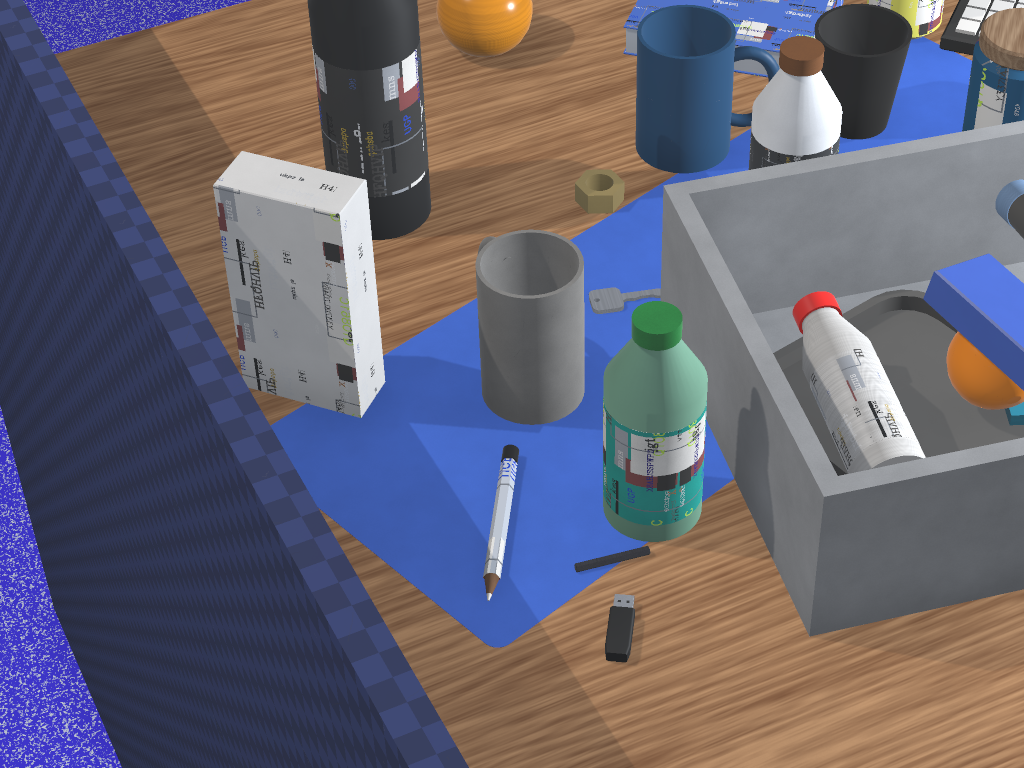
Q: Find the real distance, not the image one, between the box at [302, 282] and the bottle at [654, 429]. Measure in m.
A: Around 0.26 meters
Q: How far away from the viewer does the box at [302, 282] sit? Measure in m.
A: Around 1.35 meters
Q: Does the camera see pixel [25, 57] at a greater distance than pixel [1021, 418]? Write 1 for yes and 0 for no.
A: 0
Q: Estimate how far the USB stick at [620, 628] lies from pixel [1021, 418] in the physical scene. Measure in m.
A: Around 0.32 meters
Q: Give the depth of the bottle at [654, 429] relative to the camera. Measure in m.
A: Around 1.25 meters
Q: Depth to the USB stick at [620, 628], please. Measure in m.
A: Around 1.26 meters
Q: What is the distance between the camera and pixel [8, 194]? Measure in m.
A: Around 1.37 meters
